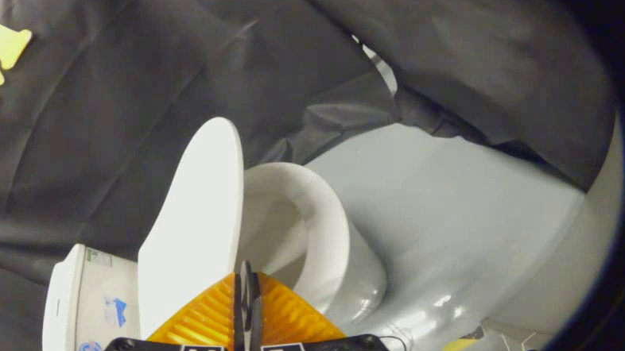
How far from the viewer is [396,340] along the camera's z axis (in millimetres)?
481

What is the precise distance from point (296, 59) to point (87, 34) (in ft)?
2.431

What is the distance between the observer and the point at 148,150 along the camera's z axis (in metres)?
0.804

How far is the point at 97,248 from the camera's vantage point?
0.856 metres

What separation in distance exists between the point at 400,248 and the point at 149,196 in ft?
3.160

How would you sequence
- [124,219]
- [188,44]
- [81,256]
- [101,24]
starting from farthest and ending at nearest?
[124,219]
[188,44]
[101,24]
[81,256]

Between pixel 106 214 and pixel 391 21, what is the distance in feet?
4.274

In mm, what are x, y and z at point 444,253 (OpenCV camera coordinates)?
(361, 227, 577)

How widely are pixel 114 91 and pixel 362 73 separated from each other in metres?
0.907

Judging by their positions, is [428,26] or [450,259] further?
[450,259]

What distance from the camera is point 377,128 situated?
1.033m

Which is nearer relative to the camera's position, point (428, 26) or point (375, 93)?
point (428, 26)

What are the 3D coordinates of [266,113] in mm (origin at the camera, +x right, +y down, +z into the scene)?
(-173, -284, 979)

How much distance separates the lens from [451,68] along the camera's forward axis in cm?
51.6

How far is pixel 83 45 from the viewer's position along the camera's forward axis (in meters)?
0.441

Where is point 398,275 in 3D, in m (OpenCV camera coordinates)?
(0.248, 0.300, 0.611)

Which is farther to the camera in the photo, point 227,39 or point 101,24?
point 227,39

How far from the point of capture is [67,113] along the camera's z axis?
52.4 cm

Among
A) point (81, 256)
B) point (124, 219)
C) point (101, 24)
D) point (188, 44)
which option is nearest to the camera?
point (81, 256)

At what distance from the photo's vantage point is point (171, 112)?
782mm

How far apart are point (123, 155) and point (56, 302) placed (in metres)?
0.671

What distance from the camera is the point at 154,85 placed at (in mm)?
690

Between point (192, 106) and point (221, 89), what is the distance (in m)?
0.132
